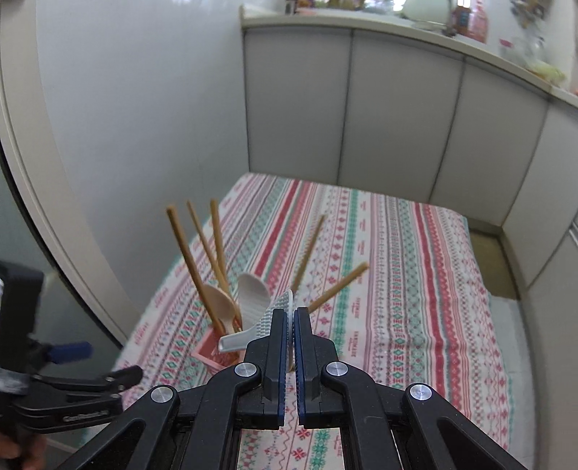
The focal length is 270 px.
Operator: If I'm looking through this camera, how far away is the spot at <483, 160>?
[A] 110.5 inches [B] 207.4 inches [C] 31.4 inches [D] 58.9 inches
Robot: [C] 31.4 inches
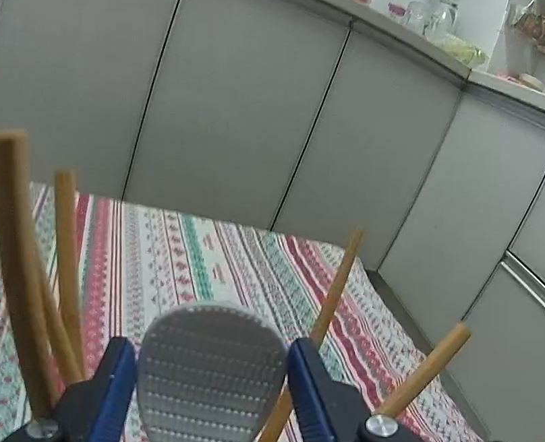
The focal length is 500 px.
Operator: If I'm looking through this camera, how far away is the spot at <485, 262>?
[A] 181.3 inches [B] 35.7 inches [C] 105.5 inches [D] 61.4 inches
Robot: [B] 35.7 inches
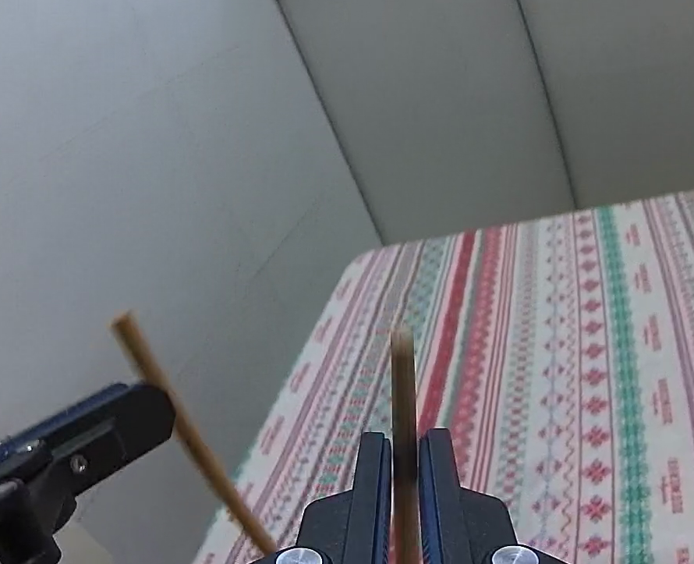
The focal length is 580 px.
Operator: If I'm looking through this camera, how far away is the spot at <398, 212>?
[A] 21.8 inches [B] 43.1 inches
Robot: [B] 43.1 inches
